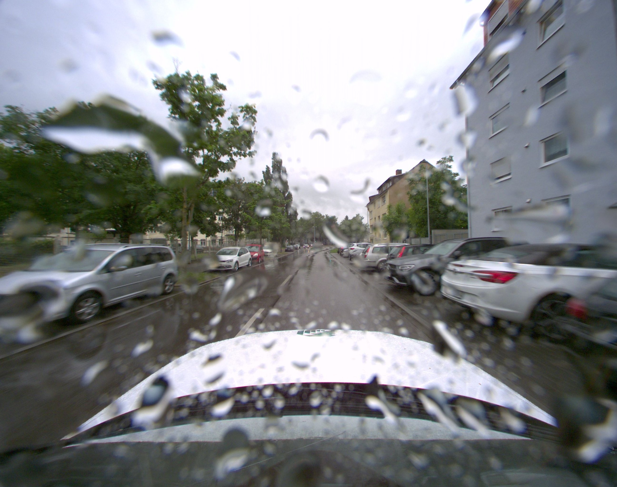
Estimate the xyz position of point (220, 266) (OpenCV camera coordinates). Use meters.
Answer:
(-5.31, 1.38, 13.28)

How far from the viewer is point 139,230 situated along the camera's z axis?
16272 millimetres

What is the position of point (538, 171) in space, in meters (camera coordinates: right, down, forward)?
(10.59, -3.27, 10.84)

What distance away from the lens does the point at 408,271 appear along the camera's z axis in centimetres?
656

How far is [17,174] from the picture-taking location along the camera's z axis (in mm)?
13780

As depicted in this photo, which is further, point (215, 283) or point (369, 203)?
point (369, 203)

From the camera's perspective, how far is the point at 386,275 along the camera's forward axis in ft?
25.2

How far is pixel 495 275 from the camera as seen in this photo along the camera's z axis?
3731mm

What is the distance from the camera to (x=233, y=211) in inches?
1400

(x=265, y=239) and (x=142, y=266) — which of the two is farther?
(x=265, y=239)

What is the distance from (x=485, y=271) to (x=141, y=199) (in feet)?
46.8

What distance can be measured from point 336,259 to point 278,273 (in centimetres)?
1036

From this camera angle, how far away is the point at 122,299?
18.9ft

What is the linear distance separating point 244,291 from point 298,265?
902 cm

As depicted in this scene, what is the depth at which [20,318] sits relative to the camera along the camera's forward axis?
13.6 ft

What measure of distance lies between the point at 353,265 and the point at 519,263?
12.1m

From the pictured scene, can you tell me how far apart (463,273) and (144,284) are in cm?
777

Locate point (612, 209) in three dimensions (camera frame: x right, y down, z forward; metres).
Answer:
(10.61, -1.14, 8.17)

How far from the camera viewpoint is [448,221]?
798 inches

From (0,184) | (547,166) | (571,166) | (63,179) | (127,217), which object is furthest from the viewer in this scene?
(127,217)

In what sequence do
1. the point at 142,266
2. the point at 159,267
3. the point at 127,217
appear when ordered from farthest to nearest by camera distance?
the point at 127,217, the point at 159,267, the point at 142,266

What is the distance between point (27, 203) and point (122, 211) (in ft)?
14.8

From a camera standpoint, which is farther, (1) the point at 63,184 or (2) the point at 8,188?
(1) the point at 63,184
